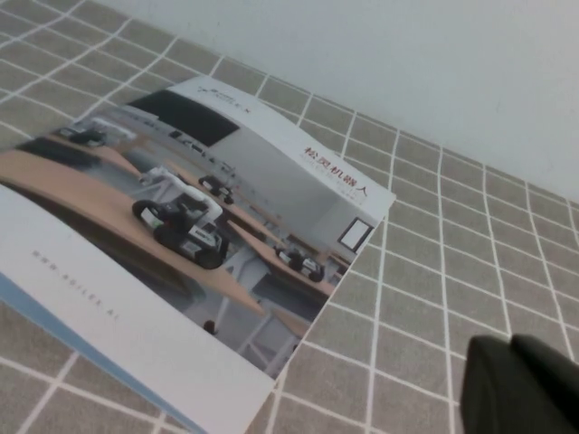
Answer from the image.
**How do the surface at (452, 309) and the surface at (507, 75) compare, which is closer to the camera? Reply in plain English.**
Should be the surface at (452, 309).

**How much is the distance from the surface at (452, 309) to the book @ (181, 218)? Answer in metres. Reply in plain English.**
Roughly 0.191 metres in a straight line.

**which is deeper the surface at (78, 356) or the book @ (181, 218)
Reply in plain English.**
That would be the book @ (181, 218).

